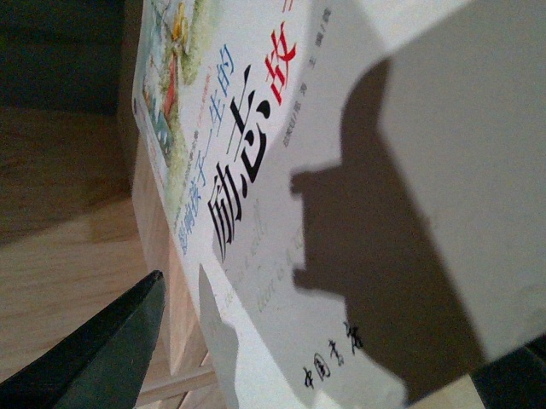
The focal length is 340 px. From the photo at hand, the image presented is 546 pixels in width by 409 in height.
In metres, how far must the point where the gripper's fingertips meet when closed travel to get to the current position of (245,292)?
0.017

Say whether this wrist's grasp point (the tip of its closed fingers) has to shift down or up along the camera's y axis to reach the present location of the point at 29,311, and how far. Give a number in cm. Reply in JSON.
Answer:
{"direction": "down", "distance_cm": 4.1}

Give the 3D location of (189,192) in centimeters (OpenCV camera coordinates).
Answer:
(-3.6, -0.7, 14.7)

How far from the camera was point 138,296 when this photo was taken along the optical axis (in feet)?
0.279

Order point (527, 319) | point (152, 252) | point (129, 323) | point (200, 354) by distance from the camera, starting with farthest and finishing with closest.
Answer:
point (152, 252)
point (200, 354)
point (129, 323)
point (527, 319)

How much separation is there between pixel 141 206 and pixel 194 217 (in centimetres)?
14.5

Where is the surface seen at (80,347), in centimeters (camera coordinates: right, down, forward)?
(-3.9, 2.8, 6.8)

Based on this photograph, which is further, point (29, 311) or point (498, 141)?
point (29, 311)

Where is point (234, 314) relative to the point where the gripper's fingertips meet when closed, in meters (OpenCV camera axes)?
(-0.021, 0.012, 0.010)

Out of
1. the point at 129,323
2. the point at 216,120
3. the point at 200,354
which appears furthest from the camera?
the point at 200,354

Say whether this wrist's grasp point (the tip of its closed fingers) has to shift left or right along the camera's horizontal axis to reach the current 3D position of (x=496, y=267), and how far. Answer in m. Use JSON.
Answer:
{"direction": "right", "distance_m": 0.023}

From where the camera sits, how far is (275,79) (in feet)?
0.277

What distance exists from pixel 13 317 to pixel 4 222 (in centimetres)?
8.2

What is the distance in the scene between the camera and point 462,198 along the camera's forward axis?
0.050 metres

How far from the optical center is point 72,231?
0.259 m

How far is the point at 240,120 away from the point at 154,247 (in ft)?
0.515

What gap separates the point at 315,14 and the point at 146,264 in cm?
23.1

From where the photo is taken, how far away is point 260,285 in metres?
0.095

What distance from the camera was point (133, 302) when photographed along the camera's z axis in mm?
83

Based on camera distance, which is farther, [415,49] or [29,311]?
[29,311]

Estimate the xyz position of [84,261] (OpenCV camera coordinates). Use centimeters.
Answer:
(-13.6, 3.8, 24.4)

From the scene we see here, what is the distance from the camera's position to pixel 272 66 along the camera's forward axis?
0.279ft

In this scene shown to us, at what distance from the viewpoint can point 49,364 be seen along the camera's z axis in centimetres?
6.4

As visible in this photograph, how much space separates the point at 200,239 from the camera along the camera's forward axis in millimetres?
138

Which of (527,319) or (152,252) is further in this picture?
(152,252)

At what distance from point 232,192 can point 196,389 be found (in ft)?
0.584

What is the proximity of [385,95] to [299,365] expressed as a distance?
6.3 centimetres
